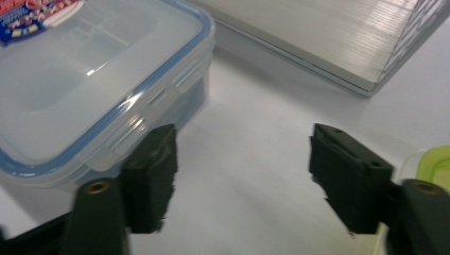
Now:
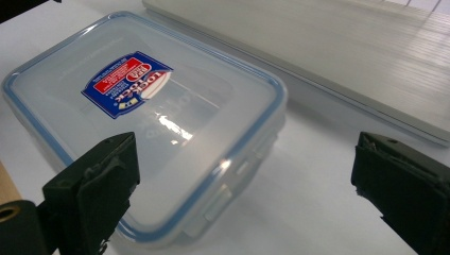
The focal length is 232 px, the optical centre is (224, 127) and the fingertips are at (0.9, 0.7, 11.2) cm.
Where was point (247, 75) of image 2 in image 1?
[173, 9]
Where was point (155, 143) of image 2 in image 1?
[54, 74]
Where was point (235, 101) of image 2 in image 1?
[156, 32]
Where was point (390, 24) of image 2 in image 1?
out of view
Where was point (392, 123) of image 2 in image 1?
[324, 76]
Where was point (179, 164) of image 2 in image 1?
[81, 97]
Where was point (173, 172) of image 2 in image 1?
[72, 105]
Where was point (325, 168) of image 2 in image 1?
[262, 119]
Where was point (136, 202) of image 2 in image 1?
[23, 134]
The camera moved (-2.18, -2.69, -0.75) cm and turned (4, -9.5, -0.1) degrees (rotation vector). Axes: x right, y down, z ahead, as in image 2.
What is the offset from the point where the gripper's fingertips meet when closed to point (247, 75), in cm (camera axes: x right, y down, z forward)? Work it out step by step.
In image 1: (173, 9)
Lens distortion: small
Corrected for the turn = (173, 9) rotated by (-4, 9.5, 0.1) degrees = (213, 31)
Shift in y = 31 − 75 = -44 px
Pixels from centre = 31 − 127 = -96 px
Depth = (focal length × move down − pixels from centre × move ahead) ÷ shift = (232 × (-2.69) − (-96) × (-0.75)) ÷ (-44) = (-624.08 − 72) ÷ (-44) = -696.08 ÷ (-44) = 15.8 cm
Right of the camera = (x − centre x) × depth ÷ focal length = (247 − 224) × 15.8 ÷ 232 = 1.6 cm
Down from the camera = (y − centre y) × depth ÷ focal length = (75 − 127) × 15.8 ÷ 232 = -3.5 cm
Offset = (right, down, depth) − fingertips = (1.6, -3.5, 15.8) − (0.9, 0.7, 11.2) = (0.7, -4.2, 4.6) cm
If I closed now, would that point be between the fingertips? no
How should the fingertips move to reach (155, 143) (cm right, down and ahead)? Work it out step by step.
In image 1: (54, 74)
Lens distortion: small
Corrected for the turn = (54, 74) rotated by (-4, 9.5, 0.1) degrees = (109, 95)
Shift in y = 95 − 143 = -48 px
Pixels from centre = 95 − 127 = -32 px
Depth = (focal length × move down − pixels from centre × move ahead) ÷ shift = (232 × (-2.69) − (-32) × (-0.75)) ÷ (-48) = (-624.08 − 24) ÷ (-48) = -648.08 ÷ (-48) = 13.5 cm
Right of the camera = (x − centre x) × depth ÷ focal length = (155 − 224) × 13.5 ÷ 232 = -4.0 cm
Down from the camera = (y − centre y) × depth ÷ focal length = (143 − 127) × 13.5 ÷ 232 = 0.9 cm
Offset = (right, down, depth) − fingertips = (-4.0, 0.9, 13.5) − (0.9, 0.7, 11.2) = (-4.9, 0.2, 2.3) cm
If I closed now, would that point be between the fingertips? no
